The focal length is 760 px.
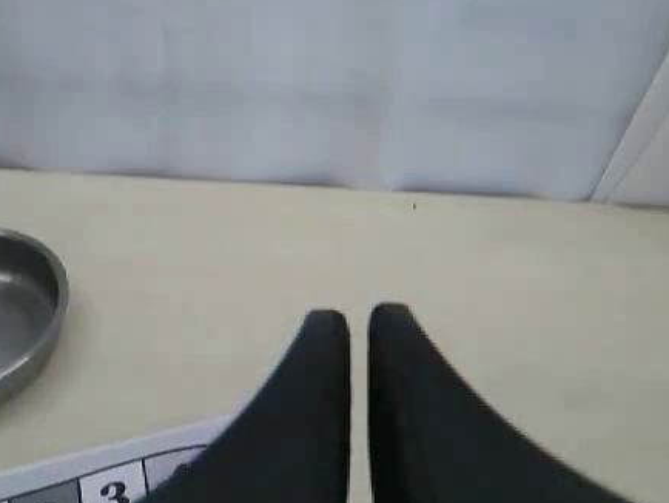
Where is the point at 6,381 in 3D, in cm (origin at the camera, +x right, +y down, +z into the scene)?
(-24.6, 9.7, 58.3)

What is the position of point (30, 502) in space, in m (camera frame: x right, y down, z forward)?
(-0.212, 0.173, 0.549)

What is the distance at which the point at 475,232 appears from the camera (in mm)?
801

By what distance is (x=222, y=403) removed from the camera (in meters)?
0.619

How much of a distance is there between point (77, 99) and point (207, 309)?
255mm

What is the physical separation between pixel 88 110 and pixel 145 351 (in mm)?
267

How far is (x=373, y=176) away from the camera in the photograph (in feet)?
2.707

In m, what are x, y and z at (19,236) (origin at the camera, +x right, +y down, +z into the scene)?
(-0.278, -0.013, 0.672)

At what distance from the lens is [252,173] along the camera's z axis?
82.2cm

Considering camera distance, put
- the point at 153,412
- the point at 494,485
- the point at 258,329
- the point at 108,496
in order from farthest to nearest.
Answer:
the point at 258,329, the point at 153,412, the point at 108,496, the point at 494,485

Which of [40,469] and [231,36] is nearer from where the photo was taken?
[40,469]

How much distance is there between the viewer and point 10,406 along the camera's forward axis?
601mm

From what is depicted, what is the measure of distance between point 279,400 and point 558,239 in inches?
29.84

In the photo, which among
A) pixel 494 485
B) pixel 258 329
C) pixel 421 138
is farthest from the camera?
pixel 421 138

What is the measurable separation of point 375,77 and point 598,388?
347 millimetres

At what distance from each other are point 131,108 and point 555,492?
2.446 feet

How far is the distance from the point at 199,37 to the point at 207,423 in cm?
34.7

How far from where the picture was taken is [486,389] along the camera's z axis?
65.4cm

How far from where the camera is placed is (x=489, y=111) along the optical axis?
764 mm

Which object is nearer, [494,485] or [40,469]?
[494,485]

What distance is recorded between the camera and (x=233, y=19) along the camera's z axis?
685 millimetres

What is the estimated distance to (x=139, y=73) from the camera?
72.8cm
